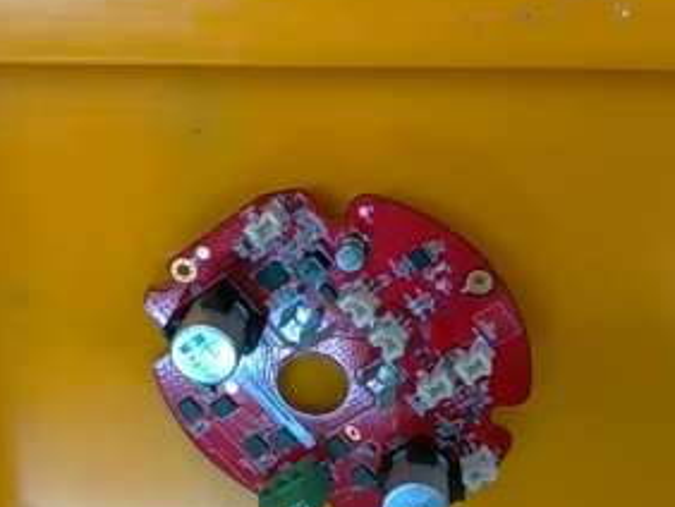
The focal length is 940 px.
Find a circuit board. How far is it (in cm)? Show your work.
Position in the image: (336, 357)
Edge pixels: (227, 218), (462, 499)
Apparent size = √((462 - 227)² + (499 - 218)²) = 366 px
True size ≈ 9.0 cm
Depth = focal length × true size / apparent size = 940 × 9.0 / 366 = 23.1 cm
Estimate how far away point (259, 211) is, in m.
0.214
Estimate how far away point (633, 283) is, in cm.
23.4
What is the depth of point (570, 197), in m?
0.226
